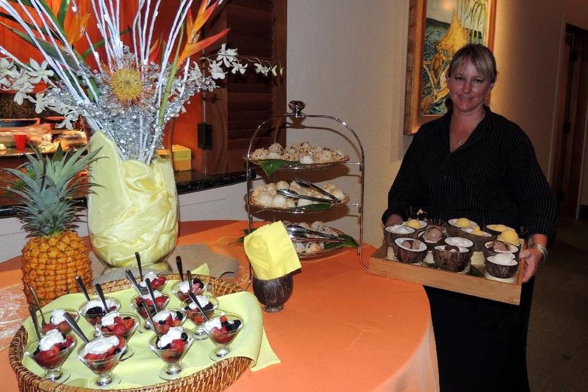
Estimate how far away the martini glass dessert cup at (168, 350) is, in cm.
88.6
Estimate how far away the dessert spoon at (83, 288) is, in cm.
109.6
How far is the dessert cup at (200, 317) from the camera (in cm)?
104.9
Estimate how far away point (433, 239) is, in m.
1.52
